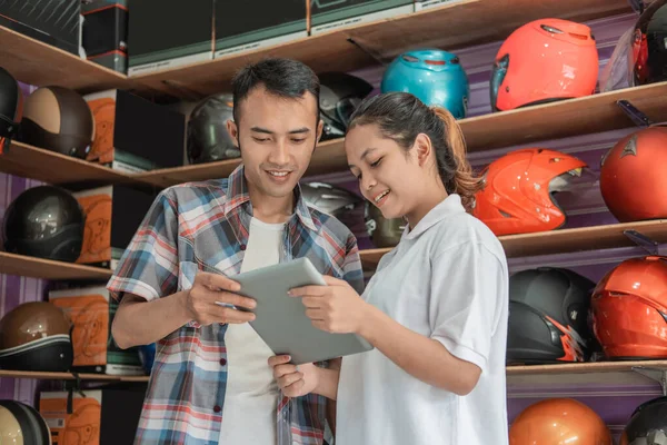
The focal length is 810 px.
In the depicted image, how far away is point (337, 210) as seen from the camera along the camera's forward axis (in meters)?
3.74

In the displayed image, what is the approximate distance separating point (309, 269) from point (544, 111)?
2.02 metres

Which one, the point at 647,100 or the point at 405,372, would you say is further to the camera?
the point at 647,100

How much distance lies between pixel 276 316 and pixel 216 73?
2768 millimetres

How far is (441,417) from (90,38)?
350 centimetres

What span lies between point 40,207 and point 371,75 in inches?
69.1

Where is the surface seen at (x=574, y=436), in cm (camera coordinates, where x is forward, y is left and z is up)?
(300, -89, -79)

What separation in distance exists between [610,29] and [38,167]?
2829 mm

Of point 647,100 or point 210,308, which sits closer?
point 210,308

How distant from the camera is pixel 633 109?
3.22 meters

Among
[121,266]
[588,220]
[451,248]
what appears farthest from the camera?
[588,220]

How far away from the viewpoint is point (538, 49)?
327 centimetres

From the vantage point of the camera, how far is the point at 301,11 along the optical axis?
3.87 m

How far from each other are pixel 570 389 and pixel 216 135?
6.56ft

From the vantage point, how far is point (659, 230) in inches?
119

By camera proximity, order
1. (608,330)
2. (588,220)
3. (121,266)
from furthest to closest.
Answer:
(588,220) → (608,330) → (121,266)

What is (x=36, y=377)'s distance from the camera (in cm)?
392

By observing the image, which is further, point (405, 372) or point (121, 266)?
point (121, 266)

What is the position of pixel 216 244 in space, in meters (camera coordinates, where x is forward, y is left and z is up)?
(2.08, 0.30, -0.06)

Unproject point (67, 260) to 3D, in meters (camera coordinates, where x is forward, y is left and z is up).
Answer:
(3.87, 1.27, -0.18)

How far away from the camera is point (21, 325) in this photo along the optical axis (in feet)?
12.1

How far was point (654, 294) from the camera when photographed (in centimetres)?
291

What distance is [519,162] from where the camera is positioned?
10.8 feet
